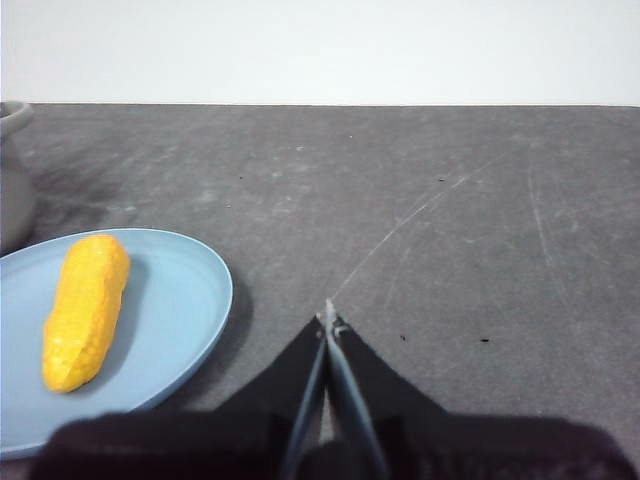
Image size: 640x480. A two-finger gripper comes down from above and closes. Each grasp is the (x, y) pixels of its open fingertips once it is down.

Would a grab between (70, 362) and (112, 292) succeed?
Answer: No

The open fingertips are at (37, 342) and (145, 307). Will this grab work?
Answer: Yes

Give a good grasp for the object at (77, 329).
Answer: [[33, 325], [154, 317]]

